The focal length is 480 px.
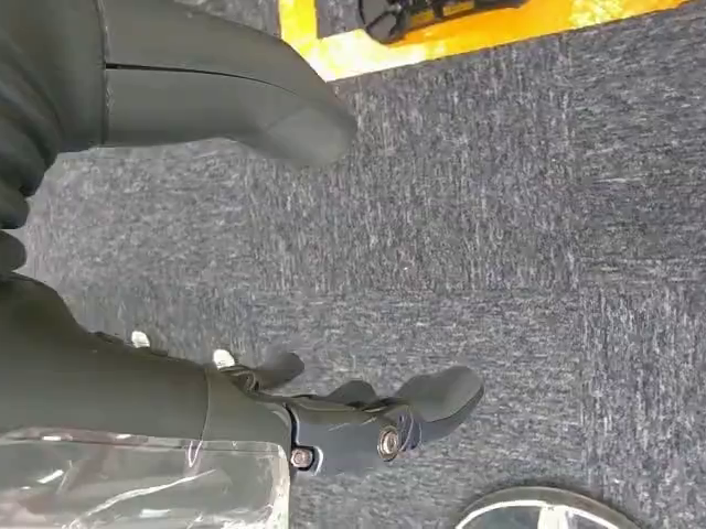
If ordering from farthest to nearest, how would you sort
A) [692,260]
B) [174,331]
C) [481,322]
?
1. [174,331]
2. [481,322]
3. [692,260]

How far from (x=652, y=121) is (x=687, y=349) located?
0.844ft

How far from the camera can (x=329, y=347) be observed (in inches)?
28.48

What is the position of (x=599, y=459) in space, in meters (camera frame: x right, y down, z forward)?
(0.309, 0.245, 0.592)

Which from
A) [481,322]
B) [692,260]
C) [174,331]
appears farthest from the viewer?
[174,331]

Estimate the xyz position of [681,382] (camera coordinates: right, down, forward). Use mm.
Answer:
(376, 136, 540)

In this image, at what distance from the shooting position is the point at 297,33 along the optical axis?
672 mm

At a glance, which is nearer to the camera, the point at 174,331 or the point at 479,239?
the point at 479,239

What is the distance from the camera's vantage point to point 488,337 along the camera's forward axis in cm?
62.4

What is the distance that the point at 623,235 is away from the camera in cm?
53.9

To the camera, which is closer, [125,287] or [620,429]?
[620,429]

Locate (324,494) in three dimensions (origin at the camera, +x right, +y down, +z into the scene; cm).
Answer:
(-4.6, 37.8, 77.8)

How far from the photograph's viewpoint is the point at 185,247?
79.7cm

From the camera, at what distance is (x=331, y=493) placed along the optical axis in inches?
30.36

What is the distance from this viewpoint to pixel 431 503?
27.62 inches

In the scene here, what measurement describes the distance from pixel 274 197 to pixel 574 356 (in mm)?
466

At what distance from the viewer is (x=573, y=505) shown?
23.24 inches

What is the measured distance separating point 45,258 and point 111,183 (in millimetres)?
245

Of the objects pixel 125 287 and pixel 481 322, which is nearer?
pixel 481 322

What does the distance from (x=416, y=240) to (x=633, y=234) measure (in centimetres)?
25.5

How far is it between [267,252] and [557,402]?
18.03 inches

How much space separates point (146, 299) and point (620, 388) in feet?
2.456

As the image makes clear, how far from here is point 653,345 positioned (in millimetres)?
546
